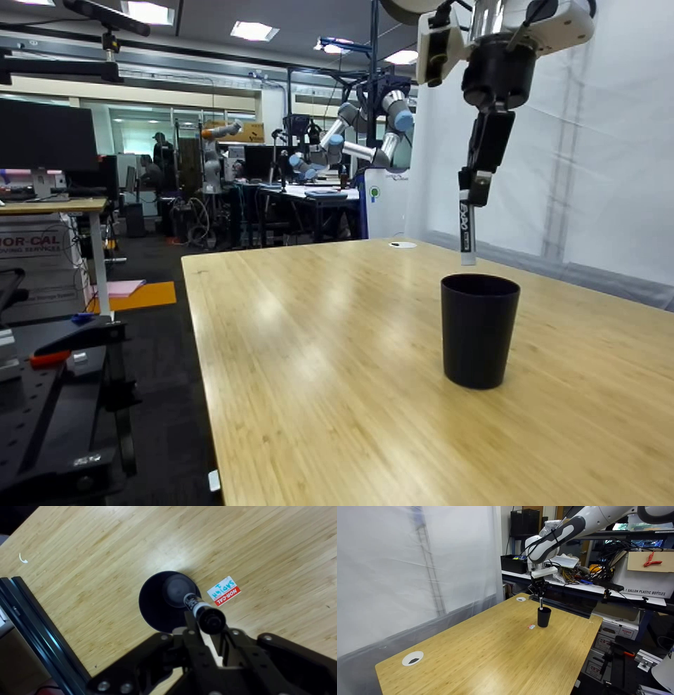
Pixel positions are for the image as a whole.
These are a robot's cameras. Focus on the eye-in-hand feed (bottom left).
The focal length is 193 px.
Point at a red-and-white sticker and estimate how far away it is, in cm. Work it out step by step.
Position in the image: (224, 591)
Edges: (212, 599), (235, 583)
Size in the image = √((235 - 212)² + (599 - 583)²) = 28 px
True size ≈ 5.1 cm
Depth = focal length × true size / size in the image = 193 × 5.1 / 28 = 35.2 cm
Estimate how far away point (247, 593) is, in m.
0.359
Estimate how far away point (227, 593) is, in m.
0.364
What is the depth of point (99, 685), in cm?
8.2
